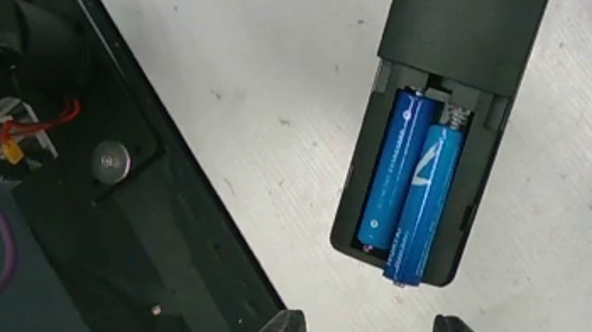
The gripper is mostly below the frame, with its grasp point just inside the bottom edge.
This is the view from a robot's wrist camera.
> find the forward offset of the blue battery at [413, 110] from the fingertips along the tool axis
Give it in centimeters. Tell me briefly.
5.7 cm ahead.
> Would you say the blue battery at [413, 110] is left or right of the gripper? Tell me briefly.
Right, as far as I can tell.
